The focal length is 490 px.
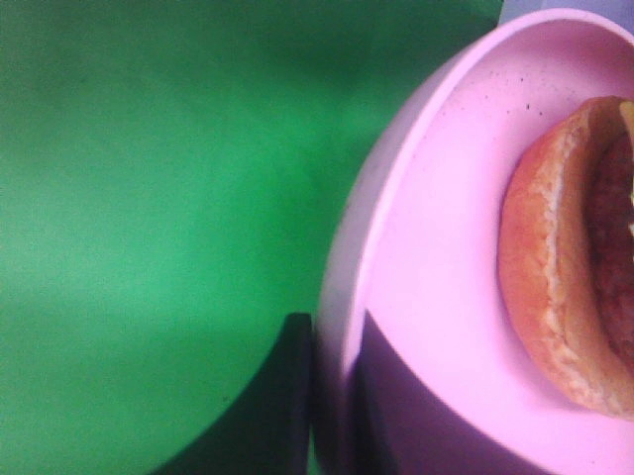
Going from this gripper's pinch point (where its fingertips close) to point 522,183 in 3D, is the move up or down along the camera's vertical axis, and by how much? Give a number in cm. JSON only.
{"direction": "up", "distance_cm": 4.3}

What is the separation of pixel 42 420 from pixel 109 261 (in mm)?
63

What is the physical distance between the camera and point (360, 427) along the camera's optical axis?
0.254 feet

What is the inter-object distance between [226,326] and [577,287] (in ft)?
0.467

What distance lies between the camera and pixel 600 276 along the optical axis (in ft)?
0.511

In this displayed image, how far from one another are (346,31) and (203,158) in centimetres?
10.0

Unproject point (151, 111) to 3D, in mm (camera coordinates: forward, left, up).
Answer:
(199, 67, 43)

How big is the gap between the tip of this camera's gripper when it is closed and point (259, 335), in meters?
0.118

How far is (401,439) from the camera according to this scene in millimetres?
69

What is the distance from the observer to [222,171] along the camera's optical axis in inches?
8.57

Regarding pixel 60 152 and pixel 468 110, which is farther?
pixel 60 152

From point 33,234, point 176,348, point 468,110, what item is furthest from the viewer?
point 176,348

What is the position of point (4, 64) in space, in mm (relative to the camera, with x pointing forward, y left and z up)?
(171, 107, 53)

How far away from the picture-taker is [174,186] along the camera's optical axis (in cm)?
20.6

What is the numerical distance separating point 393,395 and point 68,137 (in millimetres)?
156

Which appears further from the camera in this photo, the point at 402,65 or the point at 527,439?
the point at 402,65

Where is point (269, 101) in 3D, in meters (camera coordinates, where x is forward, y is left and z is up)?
(0.228, 0.022, 0.054)

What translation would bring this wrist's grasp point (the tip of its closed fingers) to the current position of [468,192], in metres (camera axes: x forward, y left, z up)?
(0.040, -0.048, 0.040)

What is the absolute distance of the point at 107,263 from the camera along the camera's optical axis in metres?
0.194

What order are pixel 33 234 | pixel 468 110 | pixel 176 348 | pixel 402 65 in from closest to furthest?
pixel 468 110 → pixel 33 234 → pixel 176 348 → pixel 402 65

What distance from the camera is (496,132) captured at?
16.2cm

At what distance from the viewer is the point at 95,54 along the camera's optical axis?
0.186 m

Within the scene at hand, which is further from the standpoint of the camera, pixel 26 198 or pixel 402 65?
pixel 402 65

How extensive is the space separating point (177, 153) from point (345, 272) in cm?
12.5

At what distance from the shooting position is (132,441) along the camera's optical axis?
20.6 cm

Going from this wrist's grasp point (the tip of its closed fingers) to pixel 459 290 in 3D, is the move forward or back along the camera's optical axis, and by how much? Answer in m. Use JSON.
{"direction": "forward", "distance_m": 0.037}

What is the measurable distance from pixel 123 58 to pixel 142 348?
0.115 m
